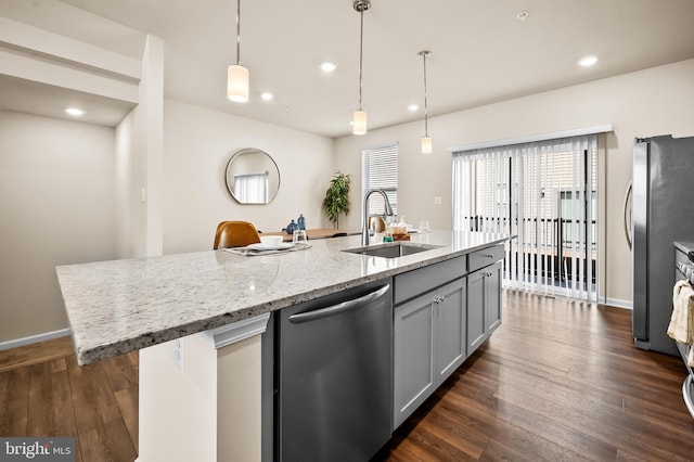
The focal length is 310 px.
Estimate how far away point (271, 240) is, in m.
1.790
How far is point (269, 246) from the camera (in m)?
1.760
